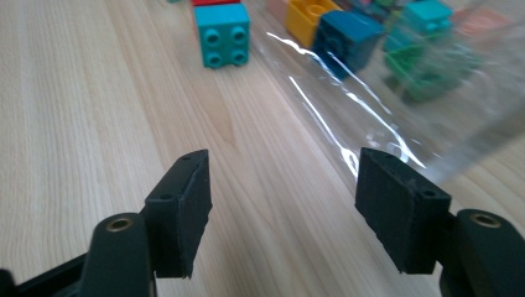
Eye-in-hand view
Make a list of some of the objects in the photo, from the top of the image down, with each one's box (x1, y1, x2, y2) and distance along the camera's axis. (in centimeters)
- blue toy block: [384, 0, 453, 52], 17.5 cm
- clear plastic bag: [248, 0, 525, 182], 17.8 cm
- teal toy block: [402, 1, 453, 33], 17.4 cm
- blue toy block: [194, 4, 250, 68], 16.0 cm
- red toy block: [452, 7, 514, 50], 19.6 cm
- blue toy block: [312, 11, 384, 79], 15.8 cm

